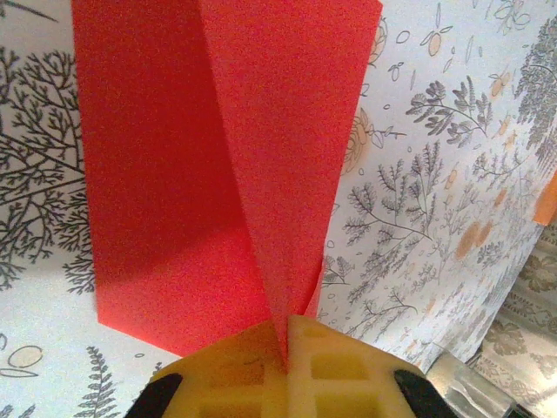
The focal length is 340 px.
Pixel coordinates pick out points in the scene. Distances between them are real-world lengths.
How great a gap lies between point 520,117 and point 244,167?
0.851 ft

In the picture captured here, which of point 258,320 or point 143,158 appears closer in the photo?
point 143,158

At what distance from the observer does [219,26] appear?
84mm

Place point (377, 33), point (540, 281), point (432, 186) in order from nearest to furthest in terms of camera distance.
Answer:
point (377, 33), point (432, 186), point (540, 281)

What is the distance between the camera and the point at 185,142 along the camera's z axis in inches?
3.54

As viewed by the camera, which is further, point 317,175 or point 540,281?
point 540,281

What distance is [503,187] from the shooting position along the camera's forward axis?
1.009 feet

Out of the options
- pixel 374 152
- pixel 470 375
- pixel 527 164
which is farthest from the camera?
pixel 470 375

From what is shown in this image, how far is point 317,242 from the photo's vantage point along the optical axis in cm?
14.7

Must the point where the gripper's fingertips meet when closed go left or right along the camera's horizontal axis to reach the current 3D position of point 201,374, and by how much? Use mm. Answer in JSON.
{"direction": "left", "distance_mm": 17}

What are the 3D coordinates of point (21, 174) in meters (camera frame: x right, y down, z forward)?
(-0.057, -0.008, 0.074)

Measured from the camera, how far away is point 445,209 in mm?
237

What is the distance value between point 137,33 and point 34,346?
0.280 feet

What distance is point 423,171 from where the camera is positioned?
193mm

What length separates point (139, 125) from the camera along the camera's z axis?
0.08 meters

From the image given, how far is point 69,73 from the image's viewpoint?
0.07 m

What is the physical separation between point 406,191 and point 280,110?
11.0 cm

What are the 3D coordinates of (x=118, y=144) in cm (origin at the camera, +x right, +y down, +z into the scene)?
(-4.0, -1.6, 8.3)

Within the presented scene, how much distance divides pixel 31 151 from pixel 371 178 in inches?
5.20

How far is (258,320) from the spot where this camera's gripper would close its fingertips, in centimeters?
4.0

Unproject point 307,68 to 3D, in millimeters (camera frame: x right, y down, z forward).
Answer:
(8, -45, 108)

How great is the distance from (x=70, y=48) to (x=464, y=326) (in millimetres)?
513

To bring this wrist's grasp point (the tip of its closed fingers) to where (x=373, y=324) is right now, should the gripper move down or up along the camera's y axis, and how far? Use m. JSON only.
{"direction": "down", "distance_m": 0.047}

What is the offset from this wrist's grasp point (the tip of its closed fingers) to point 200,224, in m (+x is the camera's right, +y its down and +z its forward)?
(-0.026, -0.030, 0.009)

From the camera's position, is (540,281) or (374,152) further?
(540,281)

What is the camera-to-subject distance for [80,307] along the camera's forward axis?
95mm

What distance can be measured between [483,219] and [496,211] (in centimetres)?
2.8
